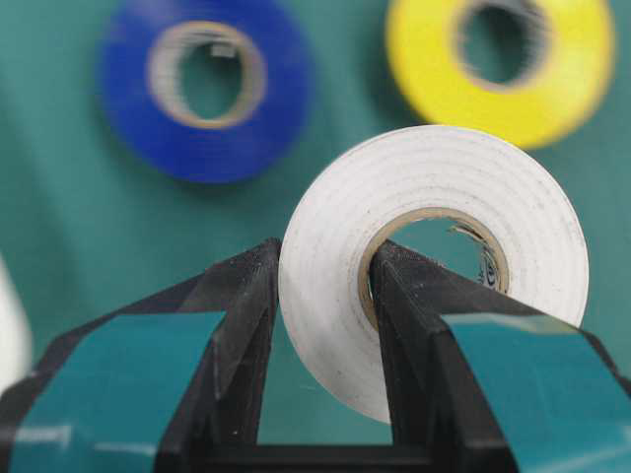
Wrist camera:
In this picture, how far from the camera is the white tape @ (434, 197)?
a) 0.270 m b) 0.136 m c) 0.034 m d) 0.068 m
b
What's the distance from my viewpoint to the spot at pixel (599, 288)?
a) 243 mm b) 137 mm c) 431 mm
a
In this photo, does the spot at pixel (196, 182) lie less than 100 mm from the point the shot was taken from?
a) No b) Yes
a
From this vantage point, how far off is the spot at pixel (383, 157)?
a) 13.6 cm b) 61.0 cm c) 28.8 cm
a
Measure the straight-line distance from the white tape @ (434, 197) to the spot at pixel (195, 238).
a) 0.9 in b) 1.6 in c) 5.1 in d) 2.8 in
c
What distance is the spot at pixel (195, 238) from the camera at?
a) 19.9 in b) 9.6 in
b
